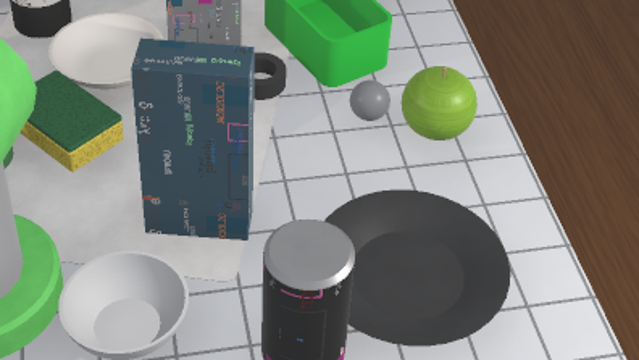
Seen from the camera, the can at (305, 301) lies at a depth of 767 mm.
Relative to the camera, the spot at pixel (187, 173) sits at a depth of 886 mm.
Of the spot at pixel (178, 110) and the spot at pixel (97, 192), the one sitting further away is the spot at pixel (97, 192).
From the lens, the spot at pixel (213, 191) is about 900 mm away.
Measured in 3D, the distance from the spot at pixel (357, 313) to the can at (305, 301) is 119 mm.
